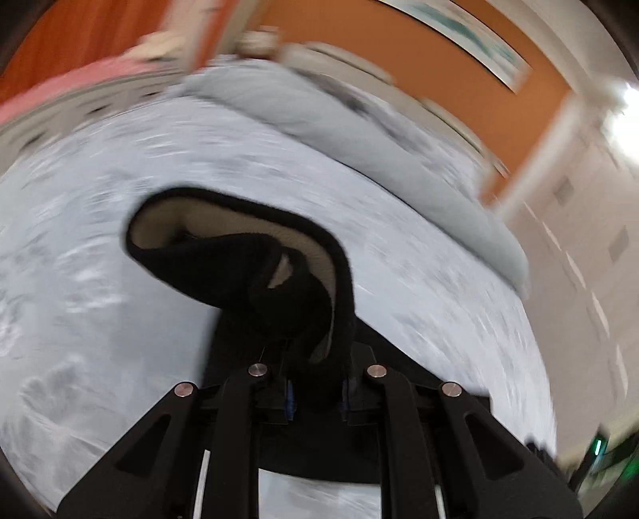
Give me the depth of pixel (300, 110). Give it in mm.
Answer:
791 mm
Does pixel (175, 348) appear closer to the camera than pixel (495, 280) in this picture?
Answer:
yes
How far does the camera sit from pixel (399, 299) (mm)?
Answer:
449 mm
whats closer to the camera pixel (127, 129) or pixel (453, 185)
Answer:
pixel (127, 129)
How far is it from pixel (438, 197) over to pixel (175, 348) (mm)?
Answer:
909 mm
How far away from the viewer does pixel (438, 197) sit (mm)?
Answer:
818 mm
